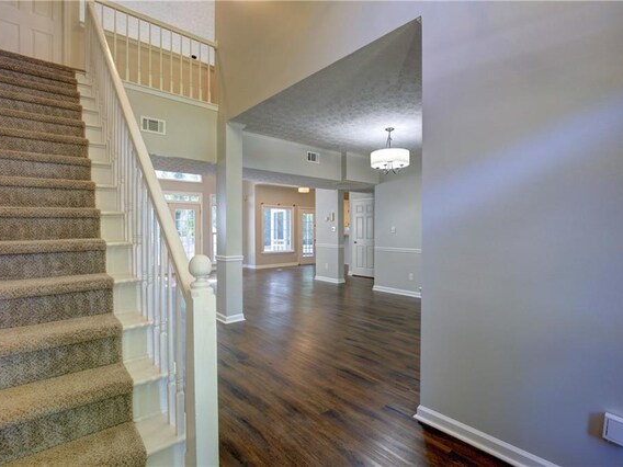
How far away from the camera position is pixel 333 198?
7.94m

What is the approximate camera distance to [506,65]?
1.73 m

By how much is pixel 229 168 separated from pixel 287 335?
224 cm

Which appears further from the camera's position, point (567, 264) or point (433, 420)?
point (433, 420)

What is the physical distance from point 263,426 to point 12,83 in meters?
3.56

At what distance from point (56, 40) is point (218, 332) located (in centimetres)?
437

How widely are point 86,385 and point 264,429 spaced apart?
3.56 feet

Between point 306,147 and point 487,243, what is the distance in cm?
415

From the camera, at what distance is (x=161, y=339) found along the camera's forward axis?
1.52 metres

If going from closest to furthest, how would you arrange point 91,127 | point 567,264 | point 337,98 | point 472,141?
point 567,264
point 472,141
point 91,127
point 337,98

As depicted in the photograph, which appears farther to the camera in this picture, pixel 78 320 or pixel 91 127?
pixel 91 127

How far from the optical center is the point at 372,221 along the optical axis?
8102 mm

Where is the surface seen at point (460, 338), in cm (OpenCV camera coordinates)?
(89, 63, 192)

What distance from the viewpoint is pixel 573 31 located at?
59.5 inches

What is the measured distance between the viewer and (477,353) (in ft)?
6.06

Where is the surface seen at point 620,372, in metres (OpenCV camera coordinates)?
(1.34, 0.60, 1.38)

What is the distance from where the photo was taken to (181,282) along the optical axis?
3.95 ft

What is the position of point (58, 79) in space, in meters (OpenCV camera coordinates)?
(-2.49, -1.52, 3.25)

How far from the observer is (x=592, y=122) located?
4.76 ft

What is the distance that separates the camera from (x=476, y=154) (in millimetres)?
1842

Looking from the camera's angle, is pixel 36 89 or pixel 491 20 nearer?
pixel 491 20

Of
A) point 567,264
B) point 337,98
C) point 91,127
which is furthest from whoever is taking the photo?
point 337,98

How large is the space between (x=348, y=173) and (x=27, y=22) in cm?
494
